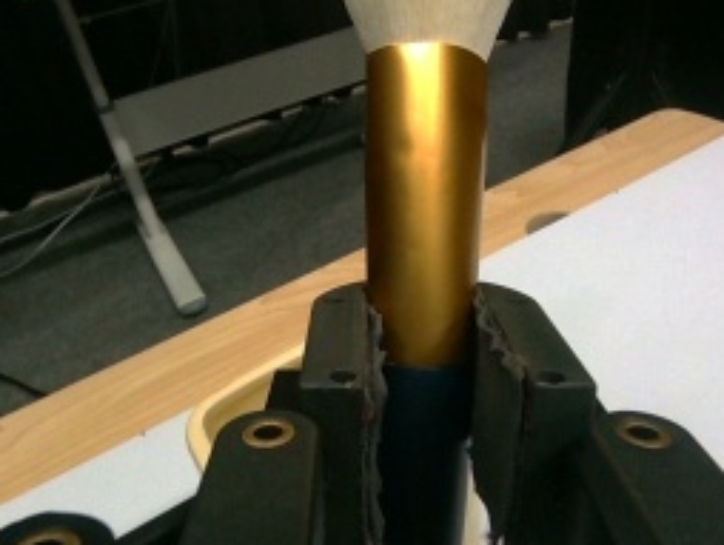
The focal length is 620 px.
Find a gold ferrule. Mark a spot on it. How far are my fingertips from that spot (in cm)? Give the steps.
Where the fingertips would meet: pixel (414, 358), depth ≈ 11.4 cm
Gold ferrule: pixel (426, 78), depth ≈ 8.2 cm
Ahead = object depth - fingertip depth = 8.2 - 11.4 = -3.2 cm
Right of the fingertips ≈ -0.1 cm
Down from the fingertips ≈ -3.9 cm
Straight-line distance = √(ahead² + right² + down²) = √((-3.2)² + (-0.1)² + (-3.9)²) = 5.0 cm
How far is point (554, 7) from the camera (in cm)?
256.2
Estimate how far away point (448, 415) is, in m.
0.094
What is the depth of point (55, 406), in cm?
42.4
